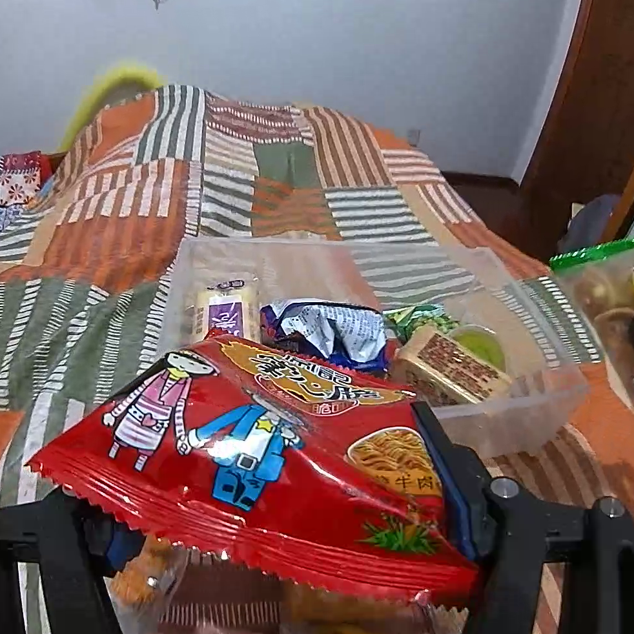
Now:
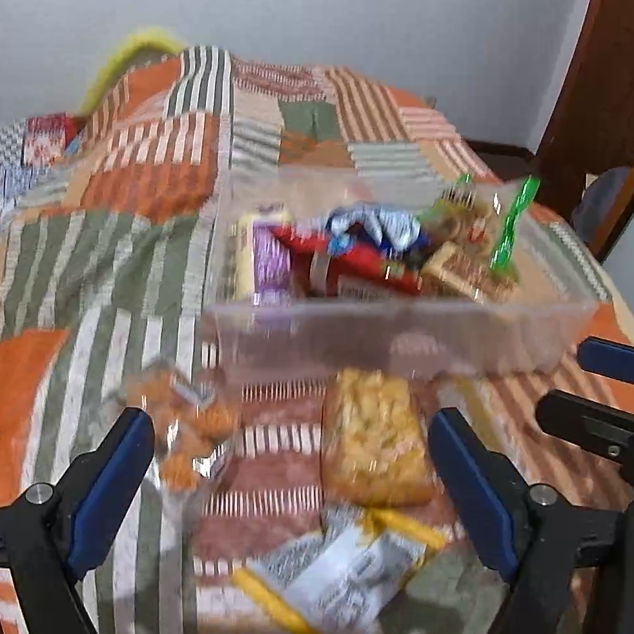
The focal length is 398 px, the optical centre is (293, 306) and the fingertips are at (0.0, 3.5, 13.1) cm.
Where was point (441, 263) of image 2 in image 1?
[417, 351]
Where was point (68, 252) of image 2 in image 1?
[23, 323]
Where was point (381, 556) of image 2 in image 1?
out of view
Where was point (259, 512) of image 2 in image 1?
[216, 623]
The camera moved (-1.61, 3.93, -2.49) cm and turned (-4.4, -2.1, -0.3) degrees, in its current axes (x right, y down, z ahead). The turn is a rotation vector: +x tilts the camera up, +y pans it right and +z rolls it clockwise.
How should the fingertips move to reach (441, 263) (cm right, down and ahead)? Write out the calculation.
In image 1: (417, 351)
Lens distortion: too large to triangulate
Estimated depth ~ 25.5 cm
Right of the camera ~ 10.0 cm
Down from the camera ~ -2.9 cm
From the fingertips = (right, down, depth) - fingertips = (10.0, -2.9, 25.5) - (0.0, 3.5, 13.1) = (10.0, -6.4, 12.4) cm
Would the fingertips close on that exact spot? no
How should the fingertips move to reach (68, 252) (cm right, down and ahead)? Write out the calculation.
In image 1: (23, 323)
Lens distortion: too large to triangulate
Estimated depth ~ 29.6 cm
Right of the camera ~ -19.1 cm
Down from the camera ~ -4.6 cm
From the fingertips = (right, down, depth) - fingertips = (-19.1, -4.6, 29.6) - (0.0, 3.5, 13.1) = (-19.1, -8.1, 16.5) cm
Would the fingertips close on that exact spot? no
